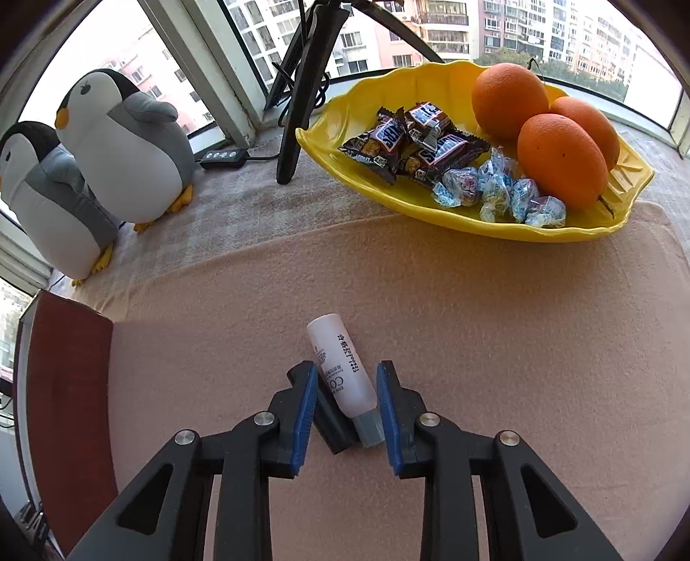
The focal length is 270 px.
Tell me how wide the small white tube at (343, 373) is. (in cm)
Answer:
1.9 cm
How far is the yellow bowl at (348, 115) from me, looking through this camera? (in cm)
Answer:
17.0 cm
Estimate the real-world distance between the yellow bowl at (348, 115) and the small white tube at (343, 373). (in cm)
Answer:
18.2 cm
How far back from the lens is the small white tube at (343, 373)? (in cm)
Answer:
12.6 cm
